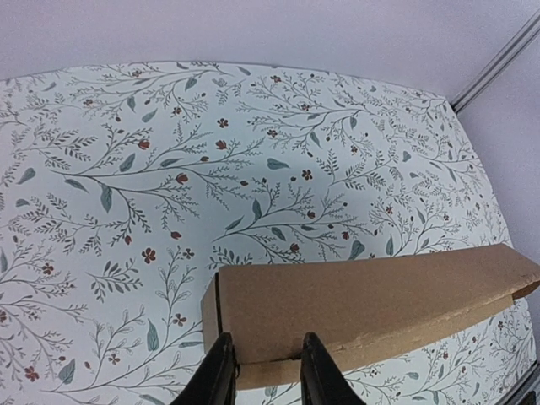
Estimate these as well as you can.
How far away from the viewer does pixel (65, 67) sit? Don't use digits.
Answer:
fifteen inches
How far away from the viewer does pixel (501, 315) sit? Don't use digits.
Answer:
sixteen inches
How far away from the viewer does pixel (84, 193) sit? Don't use digits.
Answer:
twelve inches
How far away from the viewer does pixel (362, 356) sit? Don't use digits.
Answer:
four inches
How far away from the viewer does pixel (496, 132) sit? Don't use digits.
Answer:
twenty-two inches
